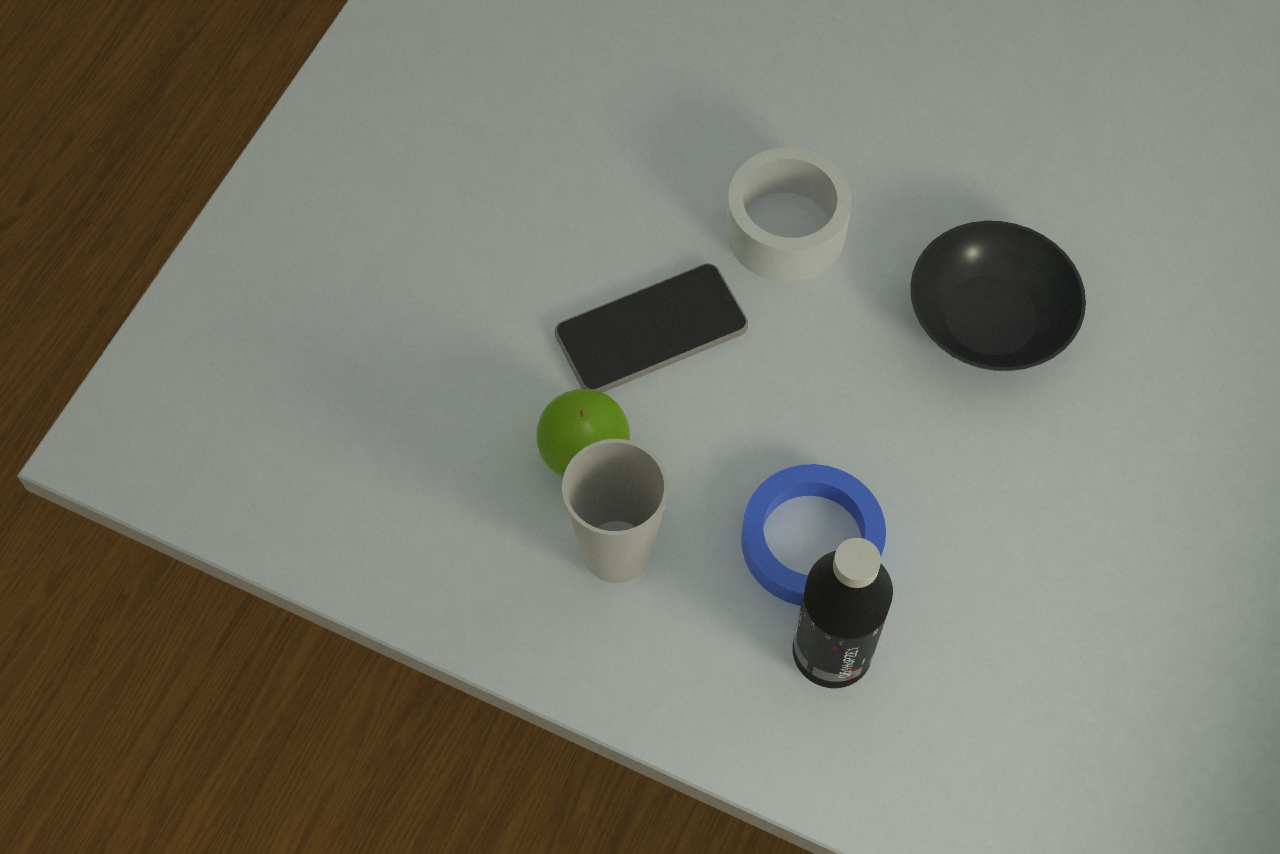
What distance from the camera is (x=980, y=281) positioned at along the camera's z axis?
1.472 meters

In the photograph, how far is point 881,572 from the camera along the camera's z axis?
1210 mm

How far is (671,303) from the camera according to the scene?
1457mm

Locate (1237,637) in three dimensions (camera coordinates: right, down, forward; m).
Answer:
(0.440, 0.155, 1.337)

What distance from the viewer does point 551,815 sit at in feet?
6.426

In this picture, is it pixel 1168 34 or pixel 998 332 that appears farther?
pixel 1168 34

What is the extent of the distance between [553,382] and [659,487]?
0.185 meters

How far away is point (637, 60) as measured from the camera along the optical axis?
5.178ft

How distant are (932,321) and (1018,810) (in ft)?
1.285

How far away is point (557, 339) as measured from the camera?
1.444 meters

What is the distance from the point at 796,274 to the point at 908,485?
0.200 meters

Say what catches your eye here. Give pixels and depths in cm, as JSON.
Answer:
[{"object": "bottle", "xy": [842, 614], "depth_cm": 120.5}]

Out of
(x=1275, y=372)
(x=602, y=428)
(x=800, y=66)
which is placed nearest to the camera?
(x=602, y=428)

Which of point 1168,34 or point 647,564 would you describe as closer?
point 647,564

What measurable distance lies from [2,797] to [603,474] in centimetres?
100.0

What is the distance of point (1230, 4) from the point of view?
5.275 ft

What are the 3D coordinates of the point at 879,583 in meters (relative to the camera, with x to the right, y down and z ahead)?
(0.159, 0.104, 1.202)

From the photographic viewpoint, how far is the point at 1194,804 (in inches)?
50.42
